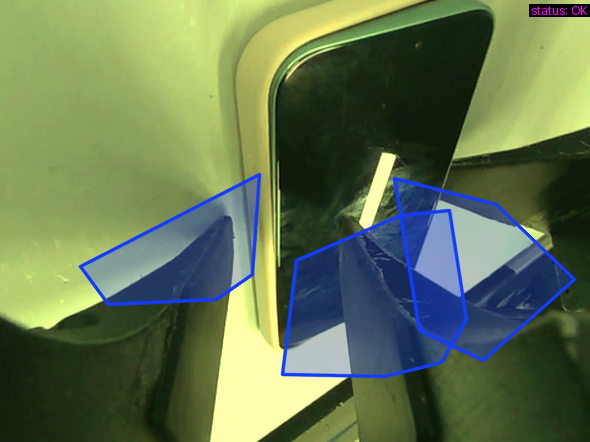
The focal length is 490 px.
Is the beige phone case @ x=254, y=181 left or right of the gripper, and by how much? Left by 0.8 centimetres
